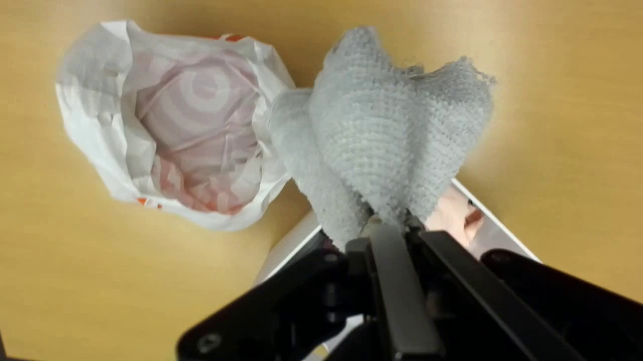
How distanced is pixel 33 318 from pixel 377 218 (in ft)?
3.428

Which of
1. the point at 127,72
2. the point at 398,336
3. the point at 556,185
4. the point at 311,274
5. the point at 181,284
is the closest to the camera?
the point at 398,336

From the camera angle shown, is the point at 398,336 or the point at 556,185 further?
the point at 556,185

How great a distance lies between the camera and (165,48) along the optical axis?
0.536 m

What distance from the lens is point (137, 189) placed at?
50.9cm

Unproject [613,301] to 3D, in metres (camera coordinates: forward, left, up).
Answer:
(0.101, -0.080, -0.033)

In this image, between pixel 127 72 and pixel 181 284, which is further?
pixel 181 284

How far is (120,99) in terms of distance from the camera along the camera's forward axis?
1.619 ft

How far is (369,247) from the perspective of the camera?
0.128m

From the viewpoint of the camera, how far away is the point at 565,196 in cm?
62.8

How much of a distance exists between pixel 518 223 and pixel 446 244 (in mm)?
601

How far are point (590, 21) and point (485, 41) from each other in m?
0.143

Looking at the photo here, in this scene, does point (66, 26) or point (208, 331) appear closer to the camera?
point (208, 331)

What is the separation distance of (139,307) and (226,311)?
860mm

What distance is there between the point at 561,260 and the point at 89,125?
0.786 meters

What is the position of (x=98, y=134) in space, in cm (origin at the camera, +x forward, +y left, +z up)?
(48.2, 29.3, 6.3)

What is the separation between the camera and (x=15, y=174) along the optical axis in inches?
28.65

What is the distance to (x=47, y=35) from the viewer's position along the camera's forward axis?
2.031 ft

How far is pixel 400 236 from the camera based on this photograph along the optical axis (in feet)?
0.449

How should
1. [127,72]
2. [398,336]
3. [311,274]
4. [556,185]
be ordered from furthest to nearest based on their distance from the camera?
[556,185] → [127,72] → [311,274] → [398,336]

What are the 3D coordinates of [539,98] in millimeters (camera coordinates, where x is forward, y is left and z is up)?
(575, -338, 132)

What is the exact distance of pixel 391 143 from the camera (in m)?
0.148

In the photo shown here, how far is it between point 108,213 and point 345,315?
2.484 ft
